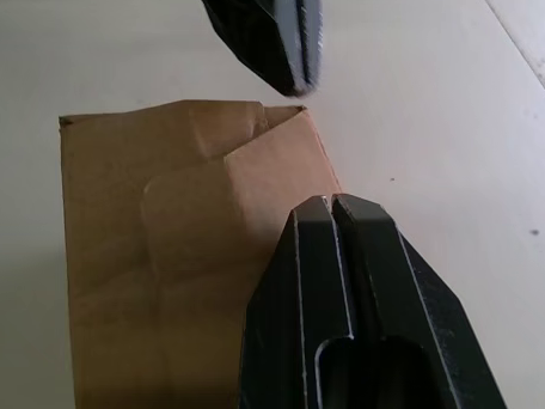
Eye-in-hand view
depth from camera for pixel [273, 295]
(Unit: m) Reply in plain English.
0.067 m.

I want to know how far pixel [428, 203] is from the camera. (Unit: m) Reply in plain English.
Roughly 0.210 m from the viewpoint.

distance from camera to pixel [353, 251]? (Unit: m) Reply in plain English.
Estimated at 0.076 m.

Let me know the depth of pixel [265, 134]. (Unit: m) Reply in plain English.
Close to 0.120 m.

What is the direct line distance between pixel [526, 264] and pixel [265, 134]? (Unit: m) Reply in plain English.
My estimate is 0.147 m.

